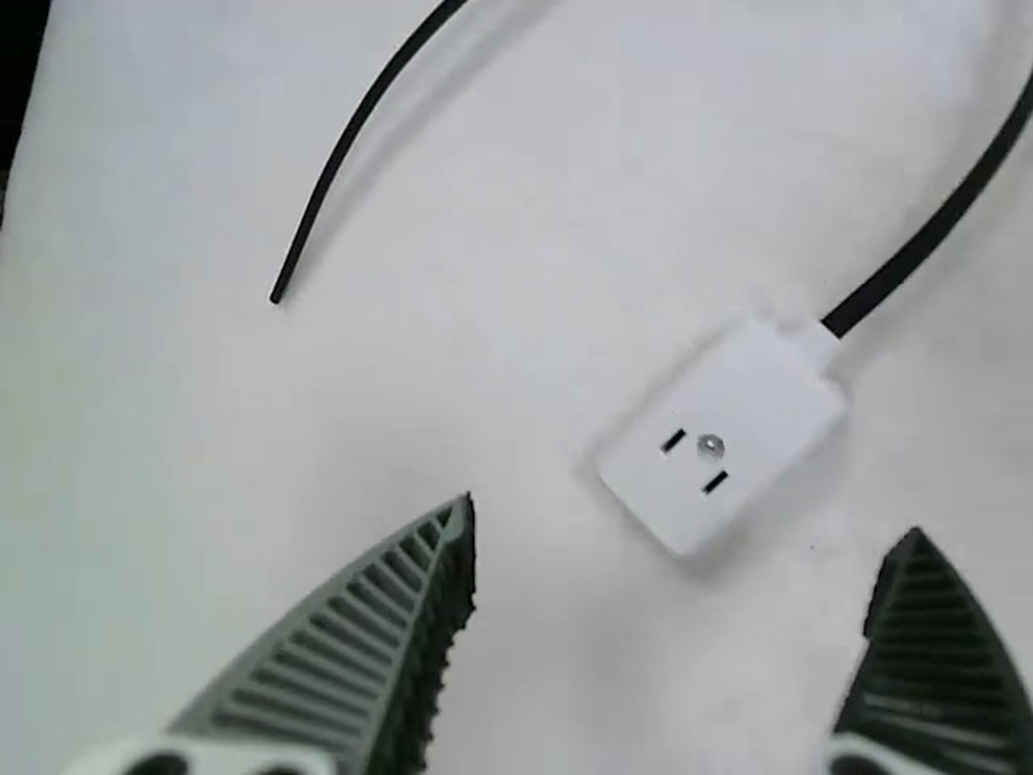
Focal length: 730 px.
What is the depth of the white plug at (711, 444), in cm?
14.8
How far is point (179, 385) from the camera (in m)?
0.24
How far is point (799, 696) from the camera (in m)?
0.17
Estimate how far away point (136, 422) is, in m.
0.25
